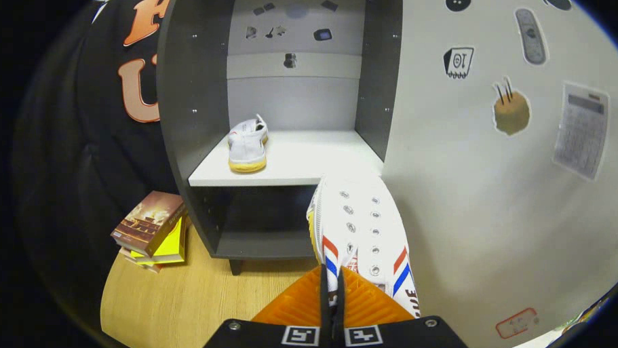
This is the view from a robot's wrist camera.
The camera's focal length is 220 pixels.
Q: Give me the range from the camera to the open grey shoe cabinet at <192, 92>. (in centimeters)
A: 31.2
Q: I need to know which is nearer the camera, point <270, 239> or point <397, 137>.
A: point <397, 137>
Q: Depth reading at point <144, 137>, in centimeters?
A: 57.8
